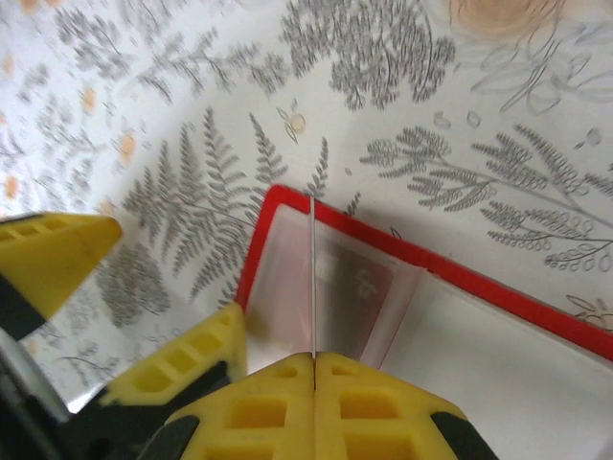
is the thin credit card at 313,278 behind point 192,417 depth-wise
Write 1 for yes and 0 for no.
1
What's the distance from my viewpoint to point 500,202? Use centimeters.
12.2 centimeters.
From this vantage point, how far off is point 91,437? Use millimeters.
106 millimeters.
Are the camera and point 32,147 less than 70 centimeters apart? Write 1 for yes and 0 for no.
1
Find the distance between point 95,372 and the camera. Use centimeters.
25.0 centimeters.
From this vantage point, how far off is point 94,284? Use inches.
9.9 inches.
